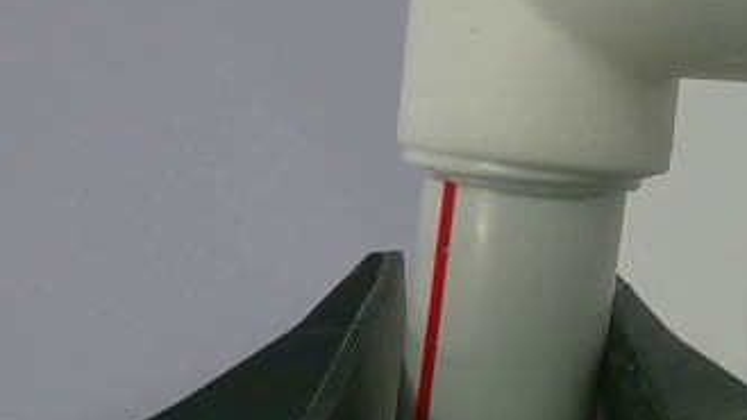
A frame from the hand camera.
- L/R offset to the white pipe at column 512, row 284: Right 0.003 m
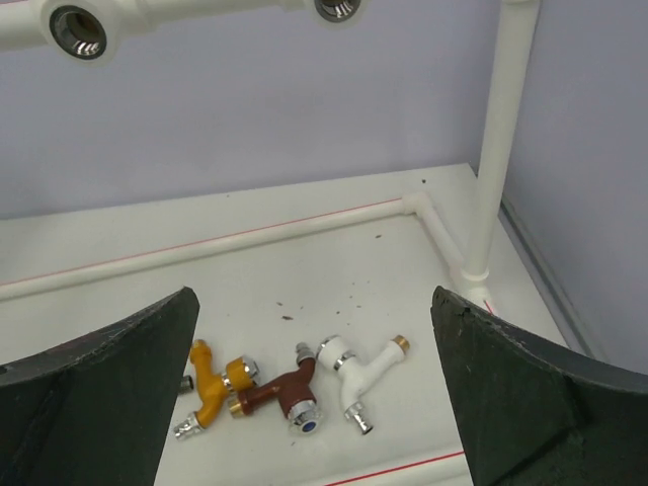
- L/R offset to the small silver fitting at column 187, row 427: Left 0.142 m
